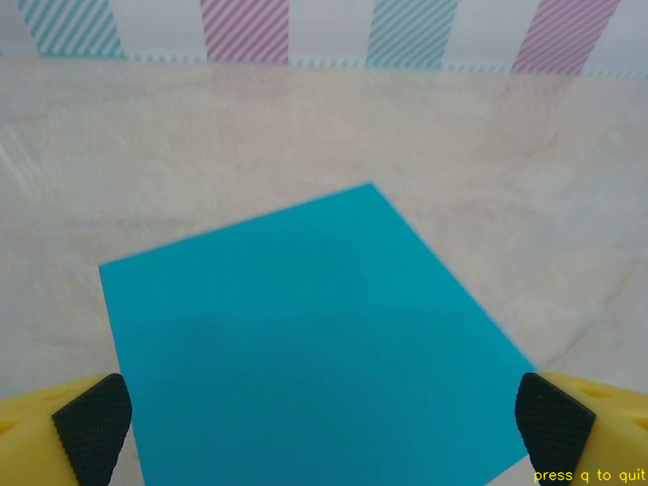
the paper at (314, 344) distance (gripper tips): 11.6 centimetres.
